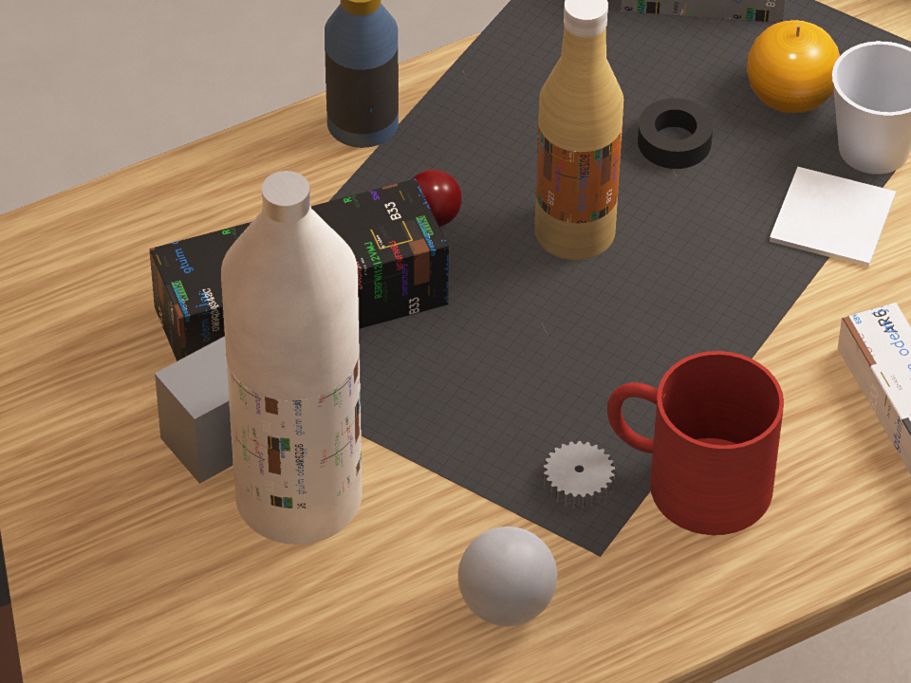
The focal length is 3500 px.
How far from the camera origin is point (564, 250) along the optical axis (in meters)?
2.569

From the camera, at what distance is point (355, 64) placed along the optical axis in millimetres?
2579

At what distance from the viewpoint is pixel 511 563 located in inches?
91.08

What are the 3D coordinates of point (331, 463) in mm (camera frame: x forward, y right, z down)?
(2348, -83, 82)

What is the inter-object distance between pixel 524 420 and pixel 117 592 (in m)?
0.317

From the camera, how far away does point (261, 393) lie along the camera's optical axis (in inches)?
90.01

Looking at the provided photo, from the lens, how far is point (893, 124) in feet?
8.460

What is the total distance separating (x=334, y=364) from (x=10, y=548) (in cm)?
28.7

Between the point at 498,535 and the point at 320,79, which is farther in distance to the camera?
the point at 320,79

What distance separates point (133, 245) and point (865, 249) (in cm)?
54.0

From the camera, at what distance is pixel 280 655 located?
2342 mm

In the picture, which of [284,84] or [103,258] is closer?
[103,258]

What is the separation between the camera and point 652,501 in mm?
2430

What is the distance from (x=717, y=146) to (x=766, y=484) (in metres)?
0.355

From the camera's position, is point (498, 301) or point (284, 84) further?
point (284, 84)

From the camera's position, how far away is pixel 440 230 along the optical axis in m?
2.504

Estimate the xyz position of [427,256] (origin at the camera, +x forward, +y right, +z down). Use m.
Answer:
(2.495, -0.020, -0.061)

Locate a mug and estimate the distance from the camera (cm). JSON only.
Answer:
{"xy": [712, 416], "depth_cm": 244.2}
